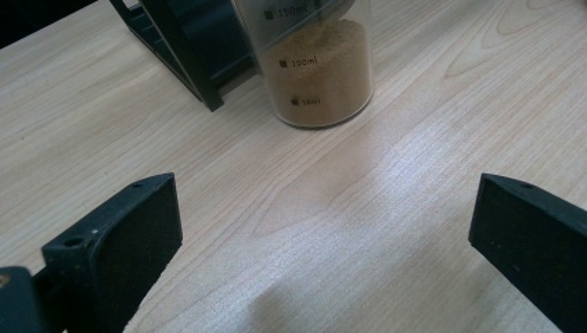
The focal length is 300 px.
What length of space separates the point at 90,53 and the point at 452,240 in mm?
318

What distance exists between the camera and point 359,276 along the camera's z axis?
0.10 m

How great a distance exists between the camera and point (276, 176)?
12.8cm

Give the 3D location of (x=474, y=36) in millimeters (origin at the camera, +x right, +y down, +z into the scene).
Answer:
(92, -66, 152)

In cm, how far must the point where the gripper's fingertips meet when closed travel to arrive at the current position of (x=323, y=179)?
0.9

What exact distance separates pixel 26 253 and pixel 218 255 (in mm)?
97

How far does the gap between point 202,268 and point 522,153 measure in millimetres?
123

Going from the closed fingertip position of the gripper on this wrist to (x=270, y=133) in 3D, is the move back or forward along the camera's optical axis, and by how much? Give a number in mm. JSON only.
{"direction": "forward", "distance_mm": 33}

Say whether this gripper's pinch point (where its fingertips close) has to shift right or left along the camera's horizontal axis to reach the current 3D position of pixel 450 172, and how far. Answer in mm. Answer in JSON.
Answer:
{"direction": "right", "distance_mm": 48}

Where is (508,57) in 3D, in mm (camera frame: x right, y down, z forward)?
(99, -50, 137)

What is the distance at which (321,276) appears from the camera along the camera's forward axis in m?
0.10

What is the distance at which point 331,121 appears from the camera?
135 mm

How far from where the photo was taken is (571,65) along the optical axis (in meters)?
0.13

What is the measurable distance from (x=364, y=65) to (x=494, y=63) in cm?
6.3

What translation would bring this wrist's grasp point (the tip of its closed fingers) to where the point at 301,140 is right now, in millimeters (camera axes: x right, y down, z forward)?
(-6, -19, 24)

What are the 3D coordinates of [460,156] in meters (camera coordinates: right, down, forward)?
(0.063, -0.004, 0.112)

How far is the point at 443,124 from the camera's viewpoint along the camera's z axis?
4.85 inches

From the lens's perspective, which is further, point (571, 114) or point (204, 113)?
point (204, 113)

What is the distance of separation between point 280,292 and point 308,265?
0.49 inches

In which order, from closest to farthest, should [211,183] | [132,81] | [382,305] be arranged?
[382,305], [211,183], [132,81]

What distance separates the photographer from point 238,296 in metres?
0.10

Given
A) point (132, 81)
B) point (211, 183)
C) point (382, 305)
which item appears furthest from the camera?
point (132, 81)

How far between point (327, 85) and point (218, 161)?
63 mm

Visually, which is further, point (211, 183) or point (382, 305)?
point (211, 183)

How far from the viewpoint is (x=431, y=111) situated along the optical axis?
0.13 m

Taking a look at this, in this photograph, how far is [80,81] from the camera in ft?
0.78
